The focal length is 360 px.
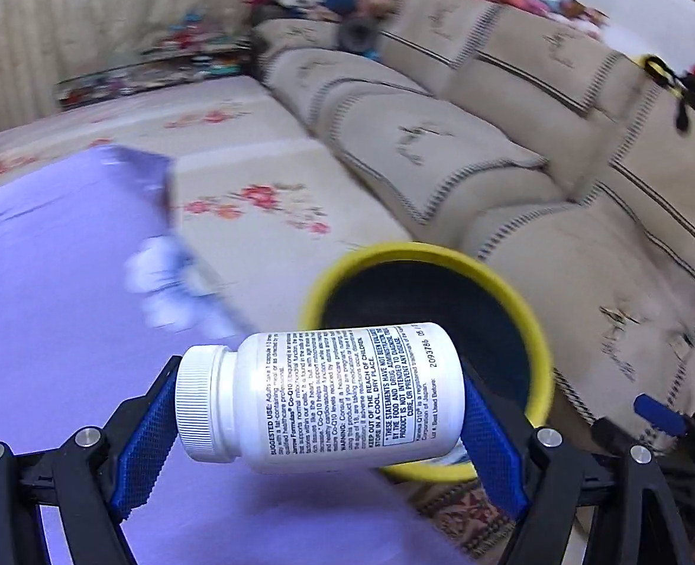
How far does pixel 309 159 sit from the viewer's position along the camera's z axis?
136.1cm

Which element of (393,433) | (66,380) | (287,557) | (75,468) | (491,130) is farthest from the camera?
(491,130)

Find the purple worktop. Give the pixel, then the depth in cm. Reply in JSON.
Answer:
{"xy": [21, 294], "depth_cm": 19.2}

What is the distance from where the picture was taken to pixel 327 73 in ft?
4.467

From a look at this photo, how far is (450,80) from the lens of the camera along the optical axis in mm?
1422

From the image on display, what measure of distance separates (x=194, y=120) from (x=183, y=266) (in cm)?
157.7

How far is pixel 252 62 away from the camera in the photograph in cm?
191.4

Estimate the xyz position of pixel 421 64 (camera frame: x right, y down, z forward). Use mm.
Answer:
(384, -1050, 1523)

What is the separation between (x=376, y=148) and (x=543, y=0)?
3.659 ft

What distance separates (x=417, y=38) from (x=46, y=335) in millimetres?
1917

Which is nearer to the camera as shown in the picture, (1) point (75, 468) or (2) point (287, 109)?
(1) point (75, 468)

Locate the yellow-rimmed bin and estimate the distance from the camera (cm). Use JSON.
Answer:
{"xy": [545, 353], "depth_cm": 30.5}

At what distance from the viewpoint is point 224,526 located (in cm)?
14.3

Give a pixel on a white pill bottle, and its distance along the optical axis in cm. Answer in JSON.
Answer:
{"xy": [323, 397], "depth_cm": 9.0}

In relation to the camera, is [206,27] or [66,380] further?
[206,27]

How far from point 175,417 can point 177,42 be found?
102.42 inches

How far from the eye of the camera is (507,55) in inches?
46.43

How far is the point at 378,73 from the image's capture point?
57.95 inches

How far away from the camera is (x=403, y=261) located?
1.208 feet

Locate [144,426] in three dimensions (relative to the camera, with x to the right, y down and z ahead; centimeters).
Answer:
(-4.6, 3.4, 7.0)
